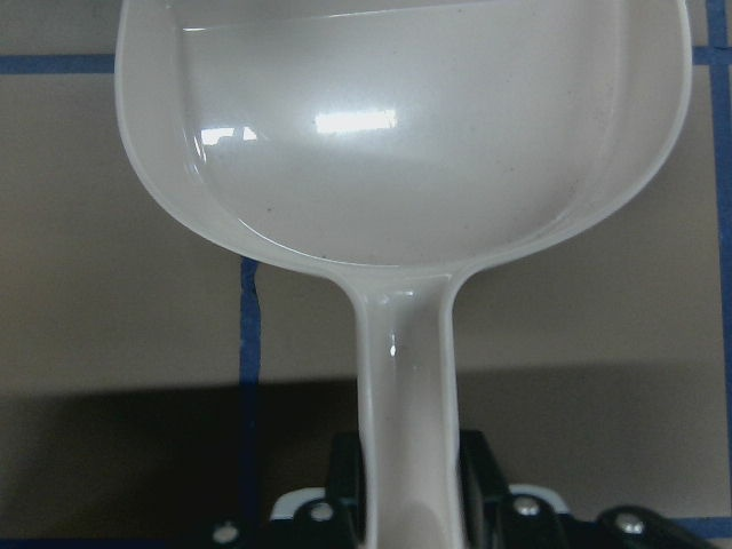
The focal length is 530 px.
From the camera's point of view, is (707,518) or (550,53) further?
(707,518)

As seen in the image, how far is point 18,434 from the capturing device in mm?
252

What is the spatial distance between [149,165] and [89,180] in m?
0.100

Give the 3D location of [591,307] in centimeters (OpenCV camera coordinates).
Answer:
(10.9, 1.6, 25.9)

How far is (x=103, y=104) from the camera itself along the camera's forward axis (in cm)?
26.8

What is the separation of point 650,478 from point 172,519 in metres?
0.226

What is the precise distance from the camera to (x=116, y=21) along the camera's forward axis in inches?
10.68

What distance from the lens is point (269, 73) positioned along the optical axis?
0.230 m

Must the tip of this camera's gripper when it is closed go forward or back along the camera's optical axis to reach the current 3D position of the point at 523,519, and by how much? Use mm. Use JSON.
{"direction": "back", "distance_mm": 51}

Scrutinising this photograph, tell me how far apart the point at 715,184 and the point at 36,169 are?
0.338 metres

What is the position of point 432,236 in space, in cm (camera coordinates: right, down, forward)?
(2.7, -1.6, 22.1)

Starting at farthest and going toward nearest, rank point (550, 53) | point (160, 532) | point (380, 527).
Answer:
point (160, 532)
point (550, 53)
point (380, 527)

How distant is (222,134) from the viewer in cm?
22.8

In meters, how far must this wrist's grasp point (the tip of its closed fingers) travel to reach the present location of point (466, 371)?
0.102

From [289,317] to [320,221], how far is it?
57mm

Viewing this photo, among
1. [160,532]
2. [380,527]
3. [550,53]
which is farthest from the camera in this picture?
[160,532]

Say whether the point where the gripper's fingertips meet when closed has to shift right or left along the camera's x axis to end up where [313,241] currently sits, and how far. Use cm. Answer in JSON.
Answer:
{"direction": "left", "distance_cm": 3.5}

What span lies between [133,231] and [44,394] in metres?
0.088

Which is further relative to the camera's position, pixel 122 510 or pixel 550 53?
pixel 122 510

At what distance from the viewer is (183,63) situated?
0.754 ft

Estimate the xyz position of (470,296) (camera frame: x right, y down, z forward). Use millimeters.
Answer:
(50, 11, 258)

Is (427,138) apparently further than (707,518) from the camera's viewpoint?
No

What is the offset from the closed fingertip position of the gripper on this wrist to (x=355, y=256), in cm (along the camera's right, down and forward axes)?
(-1.7, -6.5, 6.2)

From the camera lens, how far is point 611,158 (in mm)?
210

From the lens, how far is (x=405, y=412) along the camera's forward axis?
0.489ft

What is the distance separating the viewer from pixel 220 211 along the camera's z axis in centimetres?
22.0

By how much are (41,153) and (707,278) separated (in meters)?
0.335
